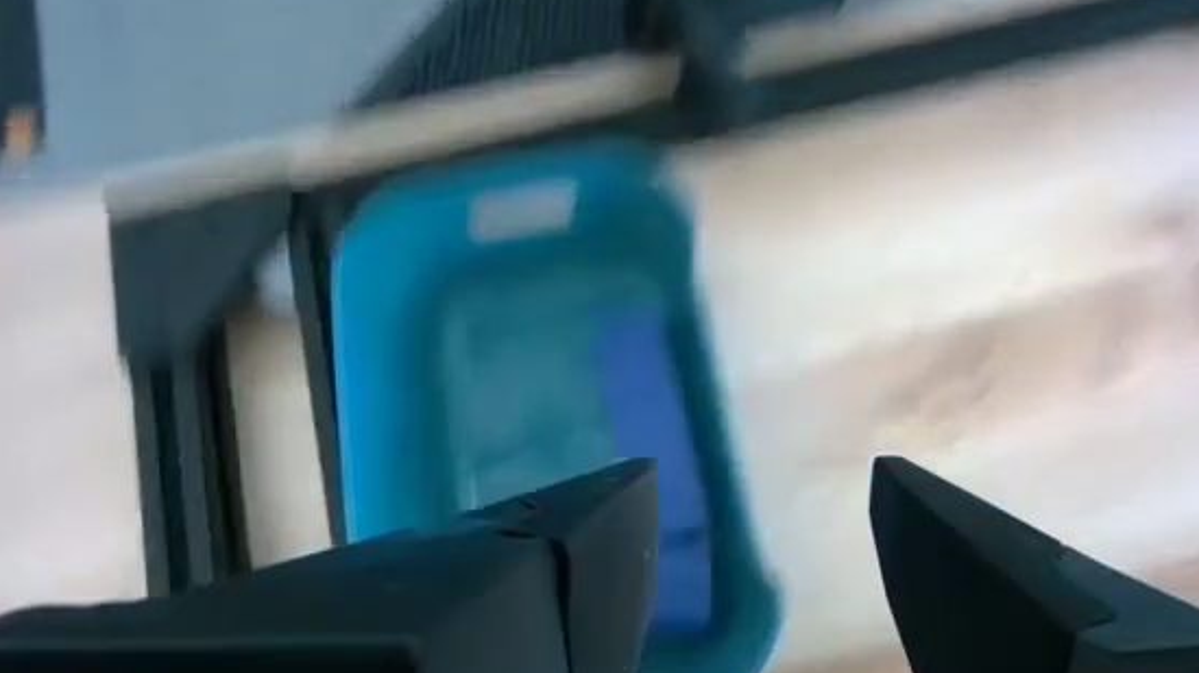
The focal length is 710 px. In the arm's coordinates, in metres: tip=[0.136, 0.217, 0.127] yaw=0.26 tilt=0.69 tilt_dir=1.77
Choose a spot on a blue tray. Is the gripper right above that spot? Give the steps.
Blue tray: pixel (526, 353)
Going straight down, the gripper lands at: (715, 558)
Gap right in the picture ≈ -0.065 m
Gap up in the picture ≈ 0.070 m
Picture right, in the arm's axes = (cos(yaw), sin(yaw)) = (cos(0.26), sin(0.26)) = (0.966, 0.257)
Picture up, in the arm's axes = (-sin(yaw), cos(yaw)) = (-0.257, 0.966)
Move = gap right · picture right + gap up · picture up = -0.065 · (0.966, 0.257) + 0.070 · (-0.257, 0.966) = (-0.081, 0.051) m
Goal = tip + move = (0.136, 0.217) + (-0.081, 0.051) = (0.055, 0.268) m
Length of the move = √((-0.081)² + 0.051²) = 0.096 m
Lined up (within 0.02 m)? 0.096 ≥ 0.02, so no
